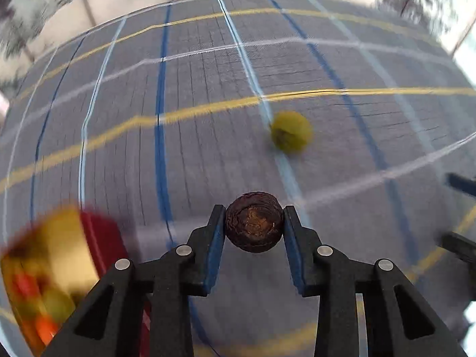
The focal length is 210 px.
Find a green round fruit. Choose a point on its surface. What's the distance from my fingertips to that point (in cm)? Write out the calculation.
Where the fingertips would meet: at (252, 210), depth ≈ 13.1 cm
Green round fruit: at (291, 131), depth ≈ 16.0 cm
Ahead = object depth - fingertip depth = 16.0 - 13.1 = 2.9 cm
Right of the fingertips ≈ 3.0 cm
Down from the fingertips ≈ -5.5 cm
Distance = √(ahead² + right² + down²) = √(2.9² + 3.0² + (-5.5)²) = 6.9 cm
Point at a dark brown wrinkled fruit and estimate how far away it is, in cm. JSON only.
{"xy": [254, 221], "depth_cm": 10.5}
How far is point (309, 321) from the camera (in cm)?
12.1
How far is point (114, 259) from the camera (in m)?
0.111
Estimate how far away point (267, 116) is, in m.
0.200
